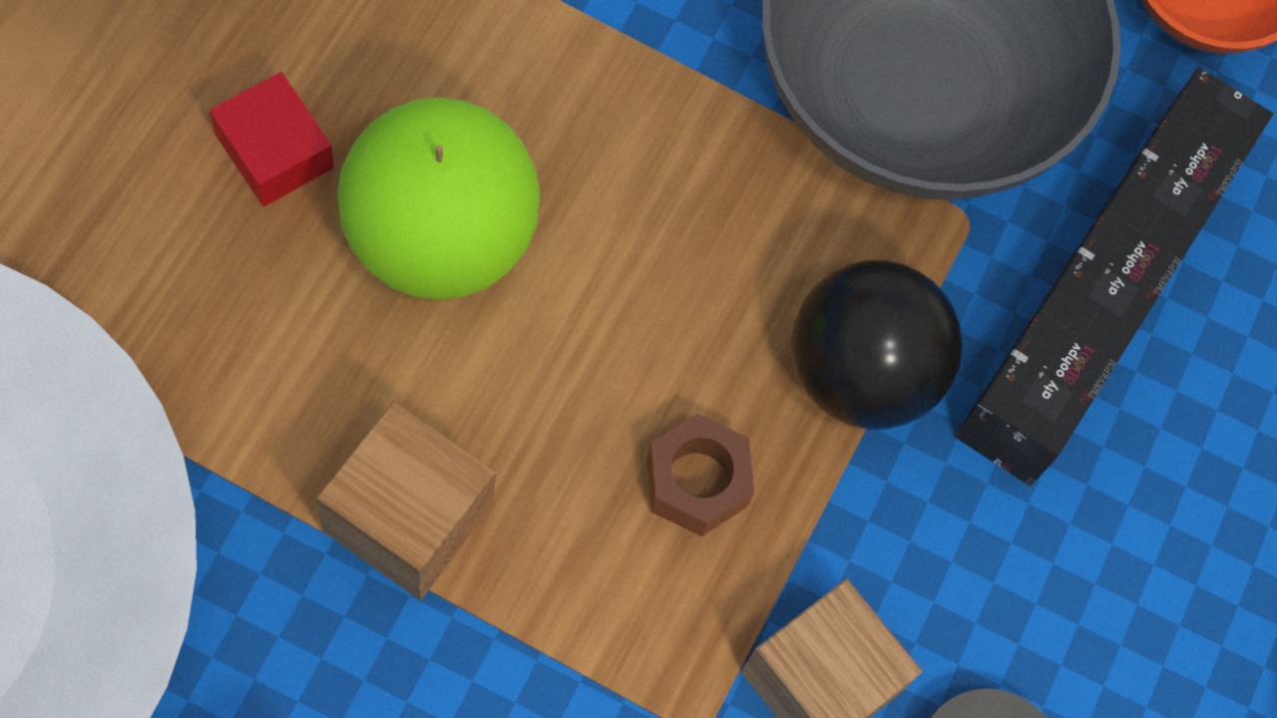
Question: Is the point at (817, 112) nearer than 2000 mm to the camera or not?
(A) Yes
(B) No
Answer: (A) Yes

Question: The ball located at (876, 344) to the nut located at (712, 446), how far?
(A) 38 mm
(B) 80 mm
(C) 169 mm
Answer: (B) 80 mm

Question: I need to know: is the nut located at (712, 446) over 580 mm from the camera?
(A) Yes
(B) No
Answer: (A) Yes

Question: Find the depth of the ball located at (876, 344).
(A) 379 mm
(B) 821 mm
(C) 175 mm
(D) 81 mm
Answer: (B) 821 mm

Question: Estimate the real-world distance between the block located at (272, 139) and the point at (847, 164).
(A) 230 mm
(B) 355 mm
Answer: (A) 230 mm

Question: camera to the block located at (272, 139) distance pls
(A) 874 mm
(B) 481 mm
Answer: (A) 874 mm

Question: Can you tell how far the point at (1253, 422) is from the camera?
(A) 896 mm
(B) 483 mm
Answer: (A) 896 mm

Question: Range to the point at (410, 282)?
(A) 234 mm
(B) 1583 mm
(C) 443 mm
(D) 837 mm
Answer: (D) 837 mm

